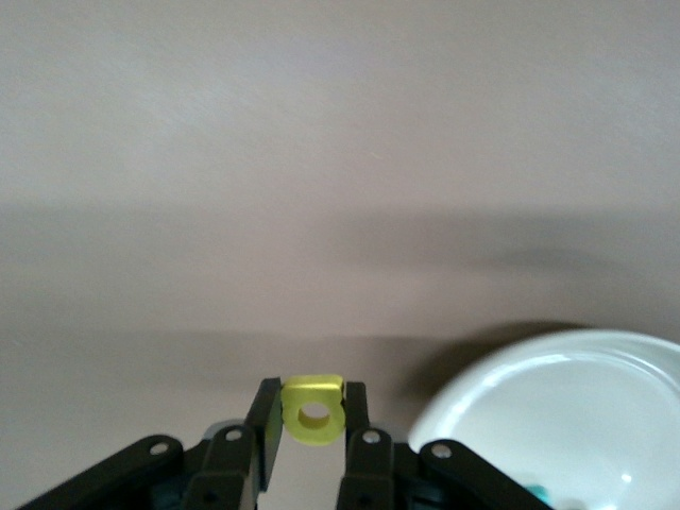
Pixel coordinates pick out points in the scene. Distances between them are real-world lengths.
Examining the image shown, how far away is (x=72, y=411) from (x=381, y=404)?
0.638ft

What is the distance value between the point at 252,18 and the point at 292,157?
0.229ft

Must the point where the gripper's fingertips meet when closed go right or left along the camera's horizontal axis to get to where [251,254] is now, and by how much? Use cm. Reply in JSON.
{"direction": "left", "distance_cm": 4.0}

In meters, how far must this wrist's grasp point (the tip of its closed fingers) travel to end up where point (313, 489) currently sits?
0.129

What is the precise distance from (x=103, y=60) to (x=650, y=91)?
0.898 feet

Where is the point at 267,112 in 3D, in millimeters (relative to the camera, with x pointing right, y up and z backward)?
(-39, 74, -211)

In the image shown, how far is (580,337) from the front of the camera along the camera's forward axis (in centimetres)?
20.1

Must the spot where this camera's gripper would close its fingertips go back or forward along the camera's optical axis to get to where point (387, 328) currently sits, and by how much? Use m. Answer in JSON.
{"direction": "forward", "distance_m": 0.068}

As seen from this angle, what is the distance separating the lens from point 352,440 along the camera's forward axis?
4.59 inches

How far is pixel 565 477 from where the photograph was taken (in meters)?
0.241

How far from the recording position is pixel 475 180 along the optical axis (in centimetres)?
21.2

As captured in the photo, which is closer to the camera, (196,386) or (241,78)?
(241,78)

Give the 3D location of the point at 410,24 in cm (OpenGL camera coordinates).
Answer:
(3.3, 11.2, -19.8)

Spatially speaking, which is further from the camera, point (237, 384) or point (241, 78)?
point (237, 384)

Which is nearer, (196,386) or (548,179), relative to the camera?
(548,179)

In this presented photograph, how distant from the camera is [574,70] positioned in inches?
7.78

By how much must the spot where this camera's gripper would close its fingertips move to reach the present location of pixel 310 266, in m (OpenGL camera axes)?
(-0.007, 0.055, -0.063)

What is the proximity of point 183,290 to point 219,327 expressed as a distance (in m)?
0.030

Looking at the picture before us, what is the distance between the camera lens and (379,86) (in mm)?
205

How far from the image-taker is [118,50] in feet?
0.685

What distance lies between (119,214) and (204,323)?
77 millimetres

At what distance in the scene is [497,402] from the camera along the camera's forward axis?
0.230 metres

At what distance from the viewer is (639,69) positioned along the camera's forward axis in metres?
0.196

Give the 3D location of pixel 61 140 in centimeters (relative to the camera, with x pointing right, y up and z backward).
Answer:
(-15.2, 6.3, -22.0)

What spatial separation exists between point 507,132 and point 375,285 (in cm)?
10.4
